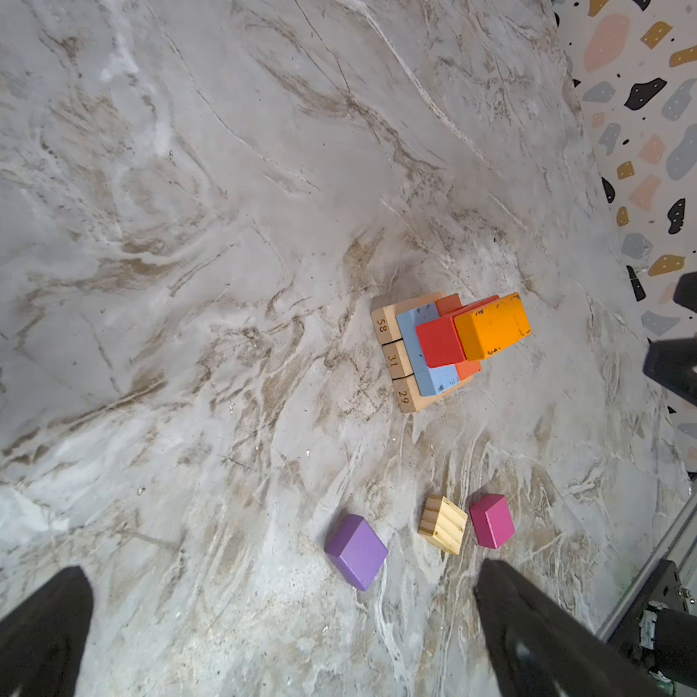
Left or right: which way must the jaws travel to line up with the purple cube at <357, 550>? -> right
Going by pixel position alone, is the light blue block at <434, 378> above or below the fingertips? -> above
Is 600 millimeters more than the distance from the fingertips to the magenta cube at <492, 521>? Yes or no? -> yes
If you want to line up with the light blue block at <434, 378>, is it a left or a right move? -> right
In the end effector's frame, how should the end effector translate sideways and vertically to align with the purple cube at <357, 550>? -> right by 44 millimeters, down by 120 millimeters
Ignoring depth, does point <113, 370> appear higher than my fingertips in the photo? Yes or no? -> yes
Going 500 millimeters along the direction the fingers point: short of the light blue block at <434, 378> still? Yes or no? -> no
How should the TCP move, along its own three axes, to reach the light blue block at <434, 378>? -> right by 107 millimeters, down by 49 millimeters, forward by 187 millimeters
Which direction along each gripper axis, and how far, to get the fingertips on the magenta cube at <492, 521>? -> right by 164 millimeters, down by 158 millimeters, forward by 165 millimeters
